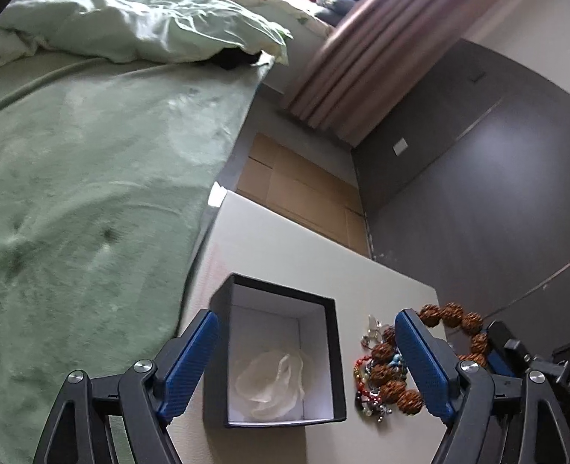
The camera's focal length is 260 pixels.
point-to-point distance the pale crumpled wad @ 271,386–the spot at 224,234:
16.4 centimetres
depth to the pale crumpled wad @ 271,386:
21.0 centimetres
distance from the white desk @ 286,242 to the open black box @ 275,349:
13.6 centimetres
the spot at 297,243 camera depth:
33.9 centimetres
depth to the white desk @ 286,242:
32.8 centimetres
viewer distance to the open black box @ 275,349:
23.5 centimetres
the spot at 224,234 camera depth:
28.5 centimetres
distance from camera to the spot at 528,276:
50.0 centimetres
